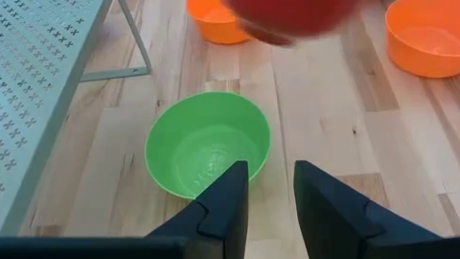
How much more must the gripper move forward for its fingers to be level with the green mini bowl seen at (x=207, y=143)? Roughly is fine.
Roughly 214 mm
Could you work out how far sideways the hand needs to shift to line up with the green mini bowl? Roughly is fine.
52 mm to the left
